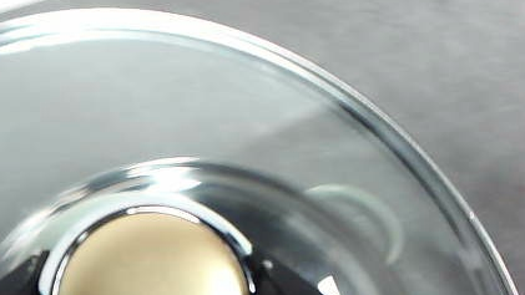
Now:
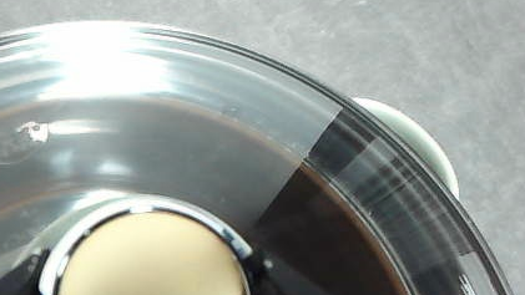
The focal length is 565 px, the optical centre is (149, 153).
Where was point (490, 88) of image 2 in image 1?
[477, 186]
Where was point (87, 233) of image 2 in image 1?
moved
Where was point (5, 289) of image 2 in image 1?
on the gripper
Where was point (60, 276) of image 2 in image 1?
moved
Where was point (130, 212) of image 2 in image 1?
moved
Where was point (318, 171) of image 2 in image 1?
[304, 226]
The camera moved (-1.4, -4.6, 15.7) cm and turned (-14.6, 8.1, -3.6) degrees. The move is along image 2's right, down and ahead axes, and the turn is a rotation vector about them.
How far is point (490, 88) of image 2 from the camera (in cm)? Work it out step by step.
Same point in image 1: (477, 186)
Lens distortion: small
Without the rotation = (477, 186) rotated by (14.6, -8.1, 3.6) degrees = (383, 60)
Disparity in x = 383 - 490 = -107 px
Pixels from centre = 383 - 149 = 234 px
Depth = (focal length · move right - pixels from centre · move ahead) / disparity = (565 · (-1.4) - 234 · 15.7) / (-107) = (-791 - 3673.8) / (-107) = -4464.8 / (-107) = 41.7 cm
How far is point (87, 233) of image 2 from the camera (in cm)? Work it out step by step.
Same point in image 1: it moved, so can't triangulate
Estimated depth ≈ 12.1 cm
